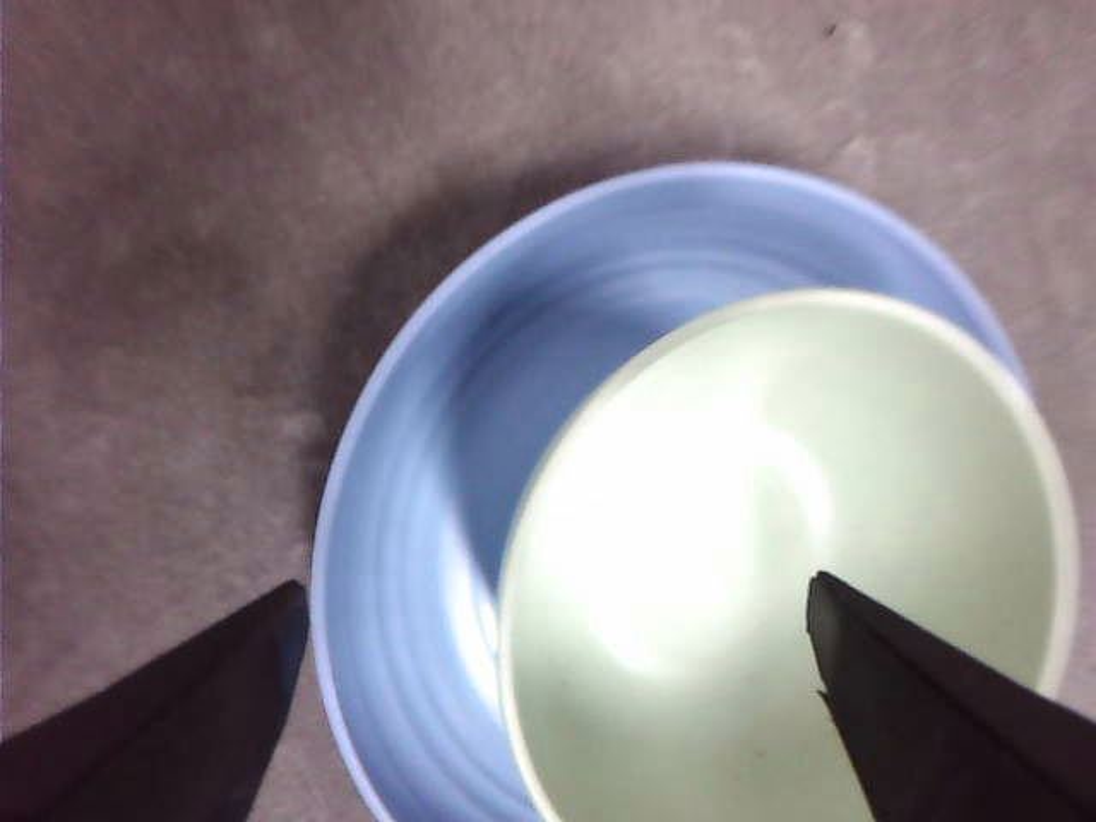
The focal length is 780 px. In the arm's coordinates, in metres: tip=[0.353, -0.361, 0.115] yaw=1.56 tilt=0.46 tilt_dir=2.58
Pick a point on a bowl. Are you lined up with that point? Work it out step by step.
Bowl: pixel (797, 435)
Going straight down, the gripper lands at: (527, 568)
Gap right in the picture: about 0.084 m
Gap up in the picture: about 0.026 m
Picture right, in the arm's axes = (cos(yaw), sin(yaw)) = (cos(1.56), sin(1.56)) = (0.011, 1.000)
Picture up, in the arm's axes = (-sin(yaw), cos(yaw)) = (-1.000, 0.011)
Move = gap right * picture right + gap up * picture up = 0.084 * (0.011, 1.000) + 0.026 * (-1.000, 0.011) = (-0.025, 0.084) m
Goal = tip + move = (0.353, -0.361) + (-0.025, 0.084) = (0.328, -0.277) m
Length of the move = sqrt((-0.025)^2 + 0.084^2) = 0.088 m
Lined up (within 0.02 m)? 0.088 >= 0.02, so no
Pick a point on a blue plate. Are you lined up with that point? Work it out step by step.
Blue plate: pixel (641, 252)
Going straight down, the gripper lands at: (527, 568)
Gap right in the picture: about 0.037 m
Gap up in the picture: about 0.073 m
Picture right, in the arm's axes = (cos(yaw), sin(yaw)) = (cos(1.56), sin(1.56)) = (0.011, 1.000)
Picture up, in the arm's axes = (-sin(yaw), cos(yaw)) = (-1.000, 0.011)
Move = gap right * picture right + gap up * picture up = 0.037 * (0.011, 1.000) + 0.073 * (-1.000, 0.011) = (-0.073, 0.038) m
Goal = tip + move = (0.353, -0.361) + (-0.073, 0.038) = (0.280, -0.323) m
Length of the move = sqrt((-0.073)^2 + 0.038^2) = 0.082 m
Lined up (within 0.02 m)? 0.082 >= 0.02, so no
